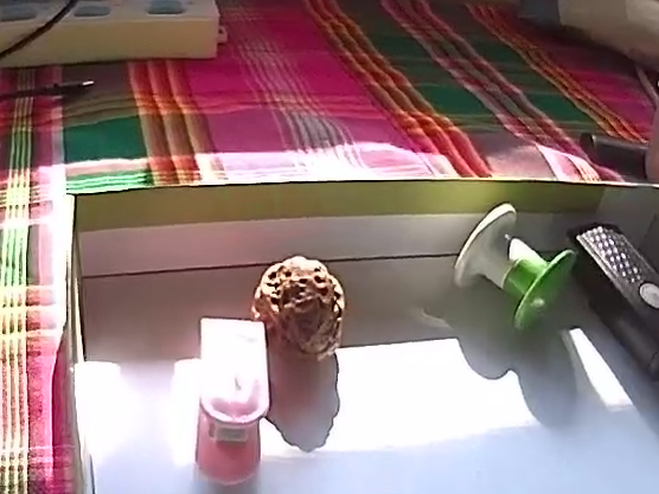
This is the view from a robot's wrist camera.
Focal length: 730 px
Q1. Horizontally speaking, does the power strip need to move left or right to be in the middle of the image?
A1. Right.

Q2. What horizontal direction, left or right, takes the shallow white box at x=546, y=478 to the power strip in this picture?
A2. Left.

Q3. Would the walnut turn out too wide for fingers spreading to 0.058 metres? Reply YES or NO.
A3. NO.

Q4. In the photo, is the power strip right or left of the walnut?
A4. Left.

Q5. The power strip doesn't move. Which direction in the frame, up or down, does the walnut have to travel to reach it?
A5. Up.

